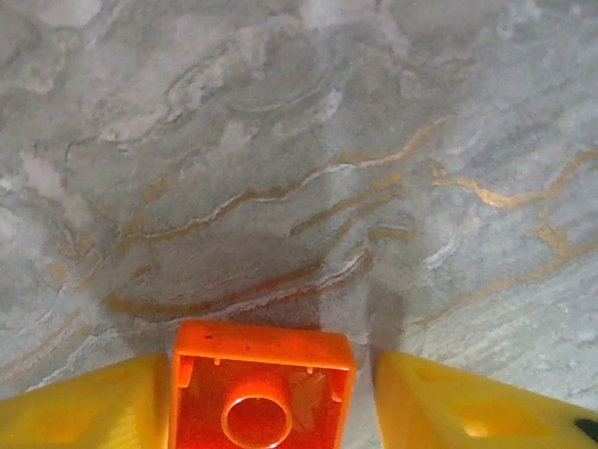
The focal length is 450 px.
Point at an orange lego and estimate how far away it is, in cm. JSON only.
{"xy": [260, 365], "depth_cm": 8.1}
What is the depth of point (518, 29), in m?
0.074
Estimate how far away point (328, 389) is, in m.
0.081
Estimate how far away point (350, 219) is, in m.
0.083
